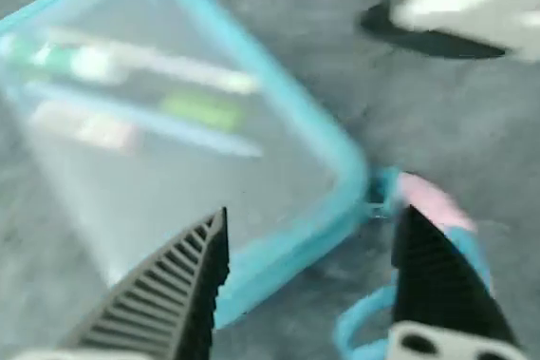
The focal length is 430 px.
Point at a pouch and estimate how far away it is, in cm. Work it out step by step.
Location: (163, 119)
Edges: (61, 203), (283, 70)
Apparent size = √((283 - 61)² + (203 - 70)²) = 259 px
True size ≈ 13.7 cm
Depth = focal length · true size / apparent size = 430 · 13.7 / 259 = 22.7 cm
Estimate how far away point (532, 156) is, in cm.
18.4
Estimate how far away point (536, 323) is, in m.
0.164
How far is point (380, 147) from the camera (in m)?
0.198
